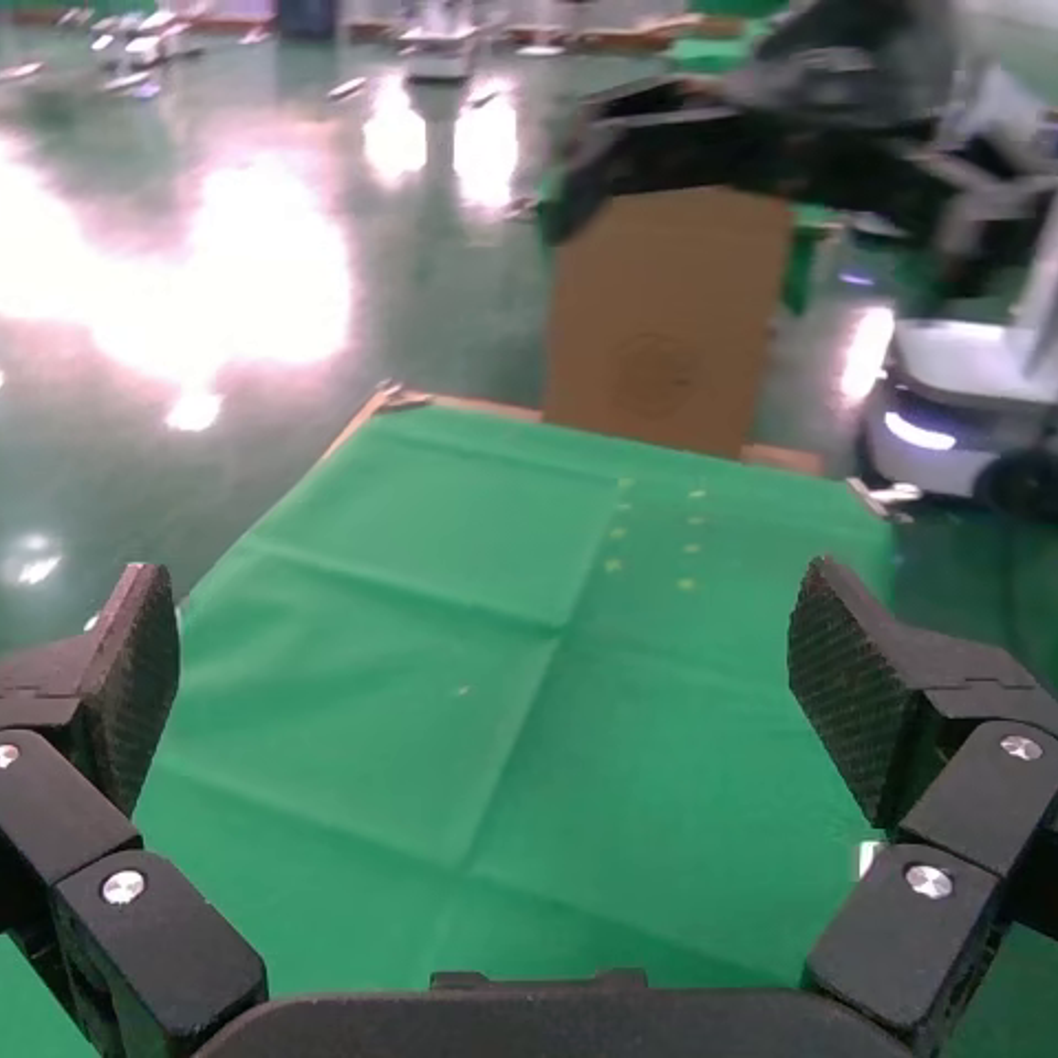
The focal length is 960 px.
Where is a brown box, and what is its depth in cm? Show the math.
Position in the image: (675, 263)
Opposite edges: (551, 288), (769, 333)
Size in the image = √((769 − 551)² + (333 − 288)²) = 223 px
Actual size ≈ 41.0 cm
Depth = focal length × actual size / size in the image = 960 × 41.0 / 223 = 176.5 cm
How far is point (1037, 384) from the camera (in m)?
2.174
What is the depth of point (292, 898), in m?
0.624
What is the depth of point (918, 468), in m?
2.266
